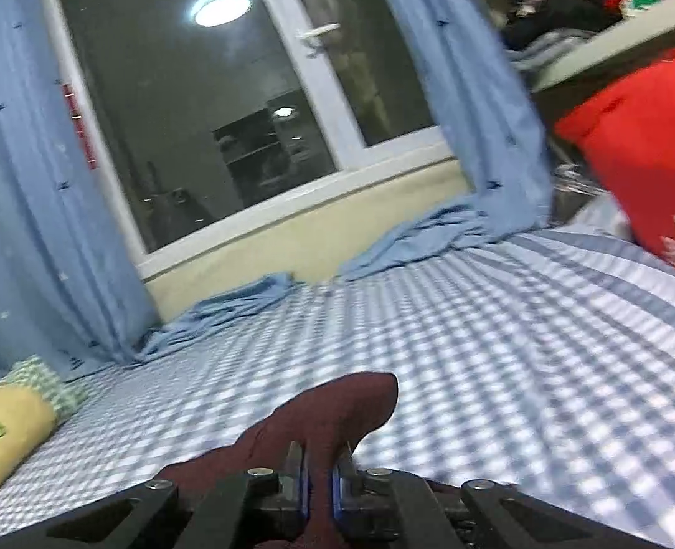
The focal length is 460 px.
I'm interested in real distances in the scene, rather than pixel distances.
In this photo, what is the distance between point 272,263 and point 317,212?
0.732ft

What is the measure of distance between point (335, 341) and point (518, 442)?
0.490 m

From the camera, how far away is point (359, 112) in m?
1.520

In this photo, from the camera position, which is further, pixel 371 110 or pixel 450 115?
pixel 371 110

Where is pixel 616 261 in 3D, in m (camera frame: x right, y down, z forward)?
(0.400, -0.031, 0.584)

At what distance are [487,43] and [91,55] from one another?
1451 millimetres

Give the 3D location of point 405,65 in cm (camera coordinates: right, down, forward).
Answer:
(23.6, -72.7, 148.7)

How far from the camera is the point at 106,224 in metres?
1.395

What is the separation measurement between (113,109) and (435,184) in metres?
1.220

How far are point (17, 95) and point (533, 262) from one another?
5.381 ft

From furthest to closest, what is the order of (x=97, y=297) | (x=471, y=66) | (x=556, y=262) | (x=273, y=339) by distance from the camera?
(x=97, y=297), (x=471, y=66), (x=273, y=339), (x=556, y=262)

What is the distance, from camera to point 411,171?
145.0cm

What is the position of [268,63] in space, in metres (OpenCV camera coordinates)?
(-0.239, -0.765, 1.539)

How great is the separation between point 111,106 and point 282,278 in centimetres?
97.3

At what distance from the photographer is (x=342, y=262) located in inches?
59.22

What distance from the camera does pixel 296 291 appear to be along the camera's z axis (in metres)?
1.454

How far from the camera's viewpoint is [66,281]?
4.446 ft

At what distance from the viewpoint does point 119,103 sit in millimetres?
1567

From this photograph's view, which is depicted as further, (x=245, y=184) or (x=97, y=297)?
(x=245, y=184)

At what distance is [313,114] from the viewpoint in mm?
1560

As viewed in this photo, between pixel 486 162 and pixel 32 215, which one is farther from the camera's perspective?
pixel 32 215

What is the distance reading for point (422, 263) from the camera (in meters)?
1.158

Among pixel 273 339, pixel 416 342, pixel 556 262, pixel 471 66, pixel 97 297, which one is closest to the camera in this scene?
pixel 416 342
